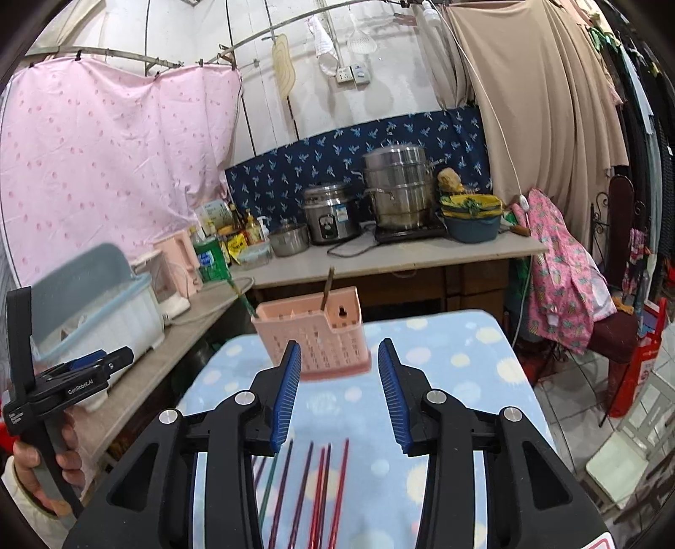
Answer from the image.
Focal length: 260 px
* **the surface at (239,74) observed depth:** 110.4 centimetres
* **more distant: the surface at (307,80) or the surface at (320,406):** the surface at (307,80)
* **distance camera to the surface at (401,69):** 103.3 centimetres
